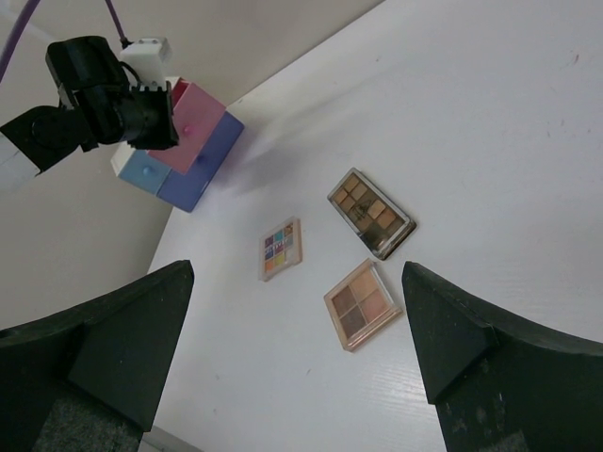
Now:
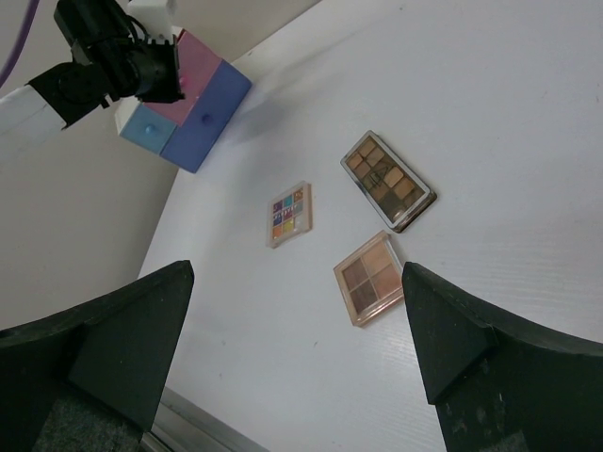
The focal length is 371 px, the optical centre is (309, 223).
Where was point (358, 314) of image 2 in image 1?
[348, 339]
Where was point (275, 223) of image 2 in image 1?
[267, 257]
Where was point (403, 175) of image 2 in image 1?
[385, 207]
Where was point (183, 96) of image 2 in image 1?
[176, 143]
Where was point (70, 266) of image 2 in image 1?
[60, 308]
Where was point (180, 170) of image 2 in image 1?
[174, 211]
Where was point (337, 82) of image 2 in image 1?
[322, 125]
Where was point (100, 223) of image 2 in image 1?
[92, 265]
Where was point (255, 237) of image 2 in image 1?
[248, 272]
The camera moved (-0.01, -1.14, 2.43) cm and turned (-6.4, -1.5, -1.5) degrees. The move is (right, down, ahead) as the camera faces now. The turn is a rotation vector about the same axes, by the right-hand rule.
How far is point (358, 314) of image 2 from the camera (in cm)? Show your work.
Match in image 1: (348, 339)
Lens distortion: small
Corrected for the turn = (348, 339) rotated by (6.4, 1.5, 1.5) degrees = (354, 296)
Parallax in y = 296 - 314 = -18 px
Pixels from centre = 296 - 223 = 73 px
Depth = (focal length · move down - pixels from centre · move ahead) / parallax = (371 · (-1.14) - 73 · 2.43) / (-18) = (-422.94 - 177.39) / (-18) = -600.33 / (-18) = 33.4 cm
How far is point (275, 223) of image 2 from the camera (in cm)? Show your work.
Match in image 1: (267, 257)
Lens distortion: small
Corrected for the turn = (267, 257) rotated by (6.4, 1.5, 1.5) degrees = (277, 214)
Parallax in y = 214 - 223 = -9 px, too small to triangulate
Depth ≈ 49.2 cm
